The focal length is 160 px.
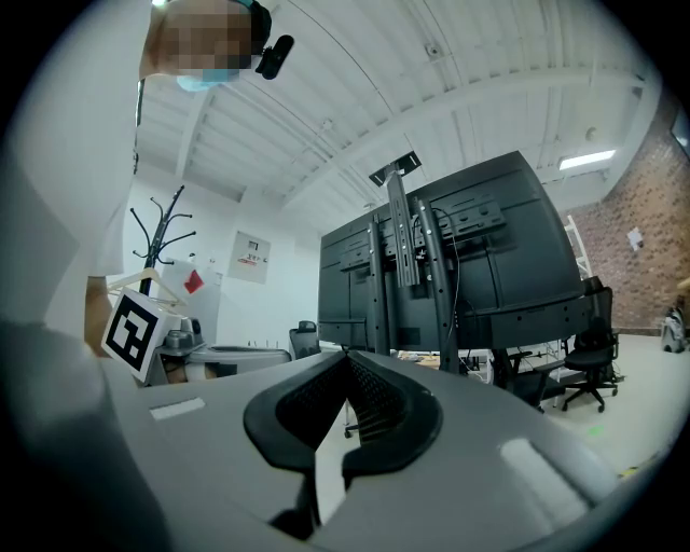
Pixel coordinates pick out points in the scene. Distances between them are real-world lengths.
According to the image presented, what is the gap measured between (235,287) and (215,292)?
0.445 m

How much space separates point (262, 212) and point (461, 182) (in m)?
2.299

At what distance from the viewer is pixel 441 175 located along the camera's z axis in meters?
1.819

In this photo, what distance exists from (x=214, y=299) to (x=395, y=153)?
2.392 metres

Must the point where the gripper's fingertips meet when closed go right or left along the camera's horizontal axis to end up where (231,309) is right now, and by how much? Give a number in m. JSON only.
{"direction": "left", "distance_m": 1.246}

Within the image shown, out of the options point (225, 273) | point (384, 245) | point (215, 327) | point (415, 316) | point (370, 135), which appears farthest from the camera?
point (225, 273)

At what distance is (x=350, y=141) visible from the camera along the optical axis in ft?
4.858

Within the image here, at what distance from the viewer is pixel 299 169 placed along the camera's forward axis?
5.953 ft

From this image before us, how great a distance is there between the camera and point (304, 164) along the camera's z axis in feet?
5.723

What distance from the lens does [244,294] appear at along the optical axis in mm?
1680

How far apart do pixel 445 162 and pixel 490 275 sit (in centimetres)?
200.4

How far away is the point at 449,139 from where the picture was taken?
4.317ft

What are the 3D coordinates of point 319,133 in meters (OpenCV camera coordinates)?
(-0.279, -1.442, 1.359)

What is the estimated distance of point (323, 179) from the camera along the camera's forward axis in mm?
1802

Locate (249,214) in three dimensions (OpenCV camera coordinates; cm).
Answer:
(-129.4, -78.5, 190.8)

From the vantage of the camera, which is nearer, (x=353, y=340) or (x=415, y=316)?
(x=415, y=316)

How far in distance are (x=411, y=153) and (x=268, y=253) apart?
6.465ft

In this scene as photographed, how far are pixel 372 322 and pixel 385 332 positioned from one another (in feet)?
0.507

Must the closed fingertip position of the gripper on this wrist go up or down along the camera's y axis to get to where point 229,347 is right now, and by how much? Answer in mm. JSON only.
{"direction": "down", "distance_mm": 42}

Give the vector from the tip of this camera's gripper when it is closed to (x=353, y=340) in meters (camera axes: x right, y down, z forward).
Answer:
(0.036, 0.252, 0.598)

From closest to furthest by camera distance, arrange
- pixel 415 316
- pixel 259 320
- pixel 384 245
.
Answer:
pixel 415 316
pixel 384 245
pixel 259 320

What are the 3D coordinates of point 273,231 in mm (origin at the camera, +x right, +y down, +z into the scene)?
(-1040, -590, 2147)

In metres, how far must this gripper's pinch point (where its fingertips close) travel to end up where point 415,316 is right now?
0.497

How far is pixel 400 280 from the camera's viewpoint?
534mm

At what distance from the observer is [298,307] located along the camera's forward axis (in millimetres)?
2265

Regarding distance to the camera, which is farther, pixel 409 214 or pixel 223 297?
pixel 223 297
